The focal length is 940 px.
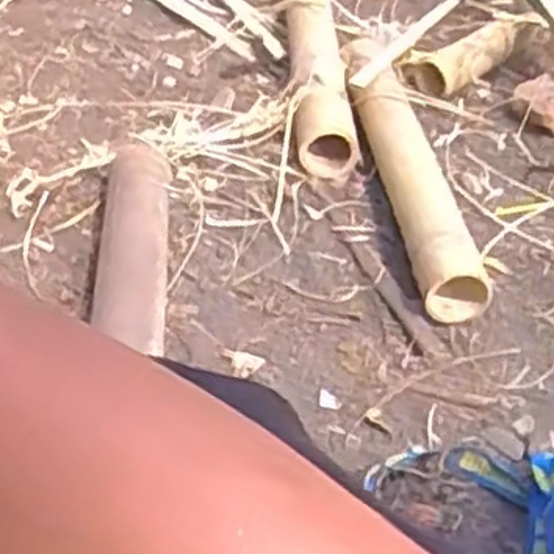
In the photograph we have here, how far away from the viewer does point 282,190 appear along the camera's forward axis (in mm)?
1120

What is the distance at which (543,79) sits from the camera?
1211 millimetres

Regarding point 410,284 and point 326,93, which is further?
point 326,93

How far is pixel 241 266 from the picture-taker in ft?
3.439

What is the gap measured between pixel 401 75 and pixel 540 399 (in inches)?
20.77

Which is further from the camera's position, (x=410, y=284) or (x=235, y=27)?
(x=235, y=27)

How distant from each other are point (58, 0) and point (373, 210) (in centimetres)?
69.0

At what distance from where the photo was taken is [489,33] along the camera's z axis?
1.242 m

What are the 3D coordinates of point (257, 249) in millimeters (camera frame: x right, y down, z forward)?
(-22, -31, 1064)

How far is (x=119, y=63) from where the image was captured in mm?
1358

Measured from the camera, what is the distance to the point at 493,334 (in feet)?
3.180

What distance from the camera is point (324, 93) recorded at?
3.902 ft

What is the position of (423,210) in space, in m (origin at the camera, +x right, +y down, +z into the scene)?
(0.159, -0.072, 1.017)

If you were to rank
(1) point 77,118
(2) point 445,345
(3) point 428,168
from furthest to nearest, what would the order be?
1. (1) point 77,118
2. (3) point 428,168
3. (2) point 445,345

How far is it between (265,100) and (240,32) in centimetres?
21.7

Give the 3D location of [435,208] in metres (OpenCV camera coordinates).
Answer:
(0.173, -0.074, 1.023)

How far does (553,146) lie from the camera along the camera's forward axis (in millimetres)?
1199

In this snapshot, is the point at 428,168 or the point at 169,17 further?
the point at 169,17

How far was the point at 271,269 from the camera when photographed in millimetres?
1041

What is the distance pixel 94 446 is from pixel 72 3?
136.5 cm

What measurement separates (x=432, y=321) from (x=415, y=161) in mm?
208

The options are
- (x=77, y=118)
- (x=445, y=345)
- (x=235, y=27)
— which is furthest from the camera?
(x=235, y=27)

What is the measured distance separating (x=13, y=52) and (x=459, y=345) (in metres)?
0.806
